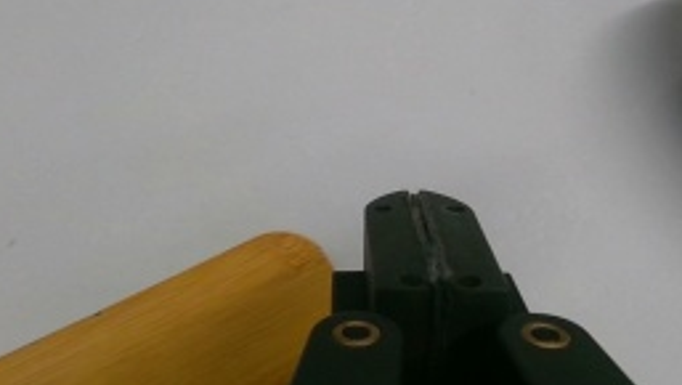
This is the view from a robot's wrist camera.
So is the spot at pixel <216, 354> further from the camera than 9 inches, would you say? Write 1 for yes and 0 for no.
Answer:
0
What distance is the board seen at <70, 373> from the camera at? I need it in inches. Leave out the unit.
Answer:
5.2
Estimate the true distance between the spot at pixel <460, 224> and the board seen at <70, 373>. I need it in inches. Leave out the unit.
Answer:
3.8
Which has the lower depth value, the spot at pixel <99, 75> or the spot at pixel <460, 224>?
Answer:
spot at pixel <460, 224>
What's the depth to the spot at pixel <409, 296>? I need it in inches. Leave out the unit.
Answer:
3.0
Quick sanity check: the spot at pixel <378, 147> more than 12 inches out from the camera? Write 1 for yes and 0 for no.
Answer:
0
